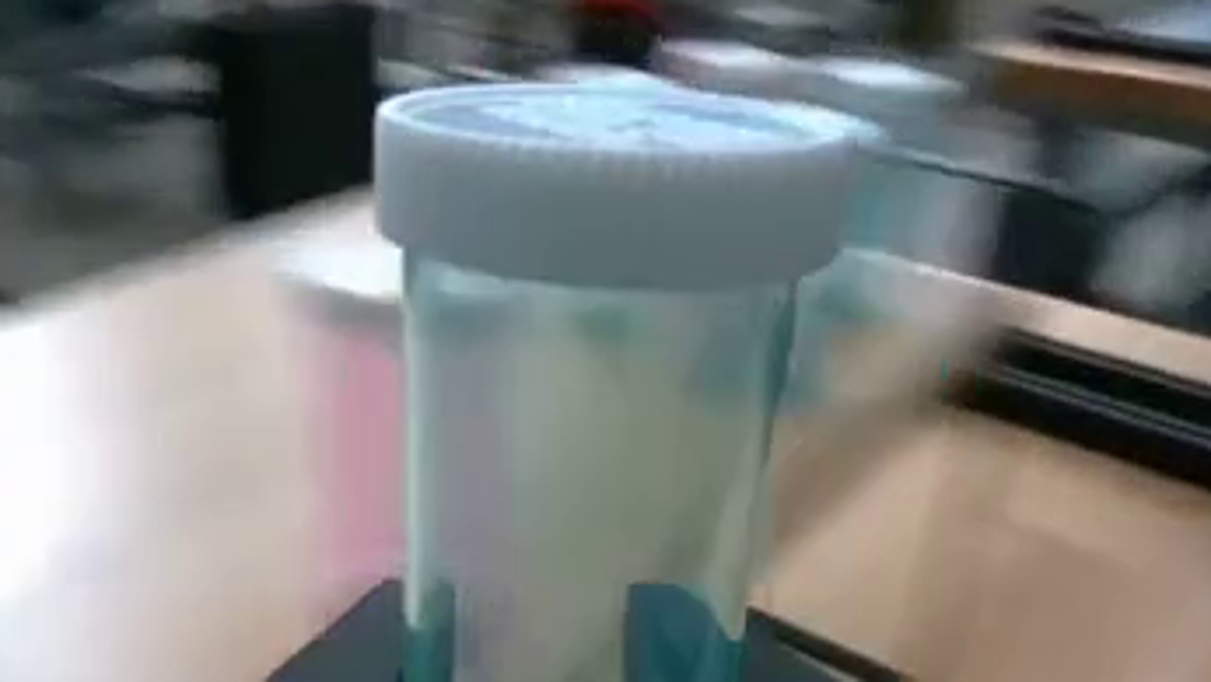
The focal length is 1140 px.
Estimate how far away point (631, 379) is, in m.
0.065
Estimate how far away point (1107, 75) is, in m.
1.356
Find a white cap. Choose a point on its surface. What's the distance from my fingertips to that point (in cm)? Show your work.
Where the fingertips would meet: at (549, 637), depth ≈ 11.0 cm
White cap: at (551, 183), depth ≈ 5.9 cm
Forward = object depth − fingertip depth = 5.9 − 11.0 = -5.1 cm
Right of the fingertips ≈ -0.5 cm
Down from the fingertips ≈ -3.2 cm
Straight-line distance = √(forward² + right² + down²) = √((-5.1)² + (-0.5)² + (-3.2)²) = 6.0 cm
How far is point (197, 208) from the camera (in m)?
3.359
